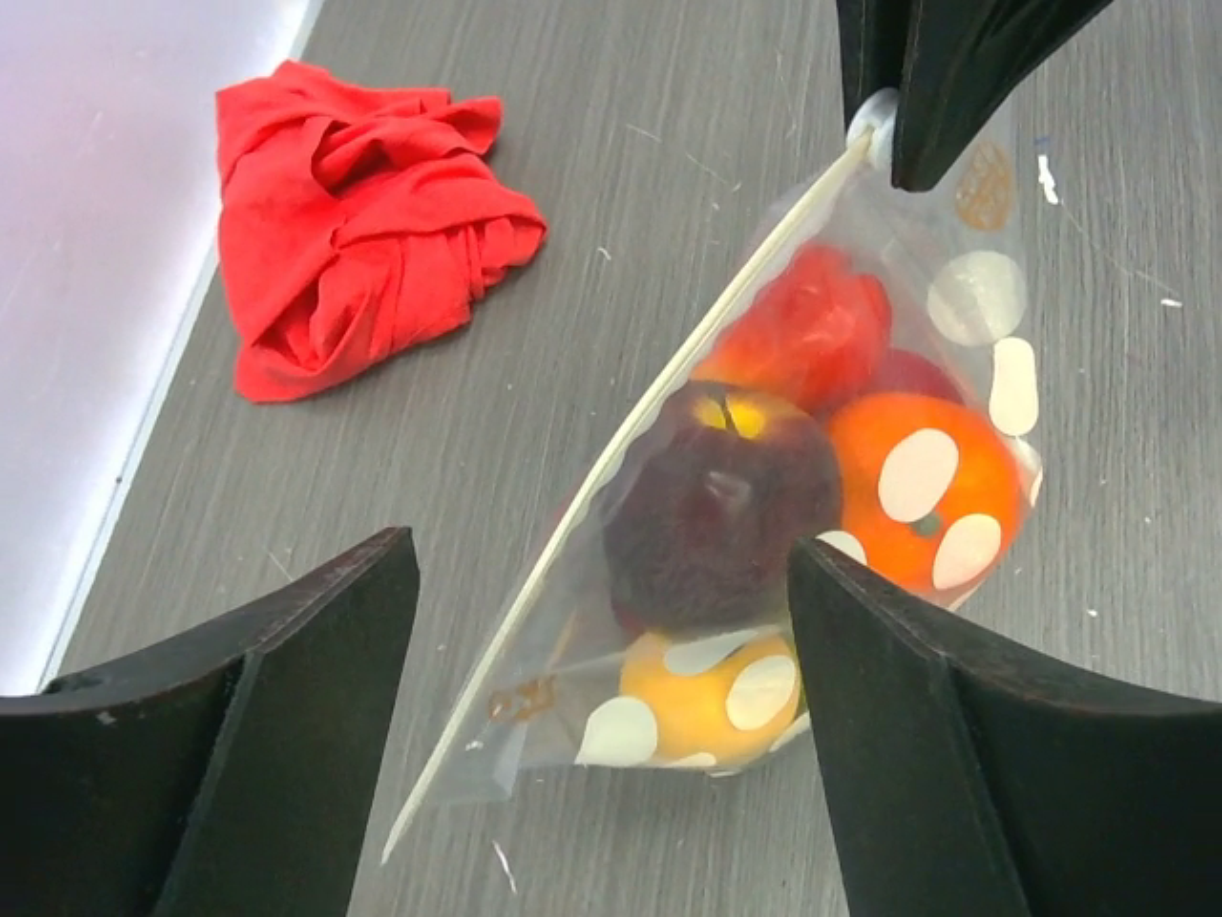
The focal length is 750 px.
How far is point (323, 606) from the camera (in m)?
0.102
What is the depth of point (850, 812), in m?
0.111
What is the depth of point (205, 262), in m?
0.565
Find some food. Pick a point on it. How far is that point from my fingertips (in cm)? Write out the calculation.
Where the fingertips would meet: pixel (600, 547), depth ≈ 14.9 cm
Food: pixel (736, 478), depth ≈ 20.2 cm
Ahead = object depth − fingertip depth = 20.2 − 14.9 = 5.3 cm
Right of the fingertips ≈ 3.6 cm
Down from the fingertips ≈ -1.2 cm
Straight-line distance = √(ahead² + right² + down²) = √(5.3² + 3.6² + (-1.2)²) = 6.5 cm
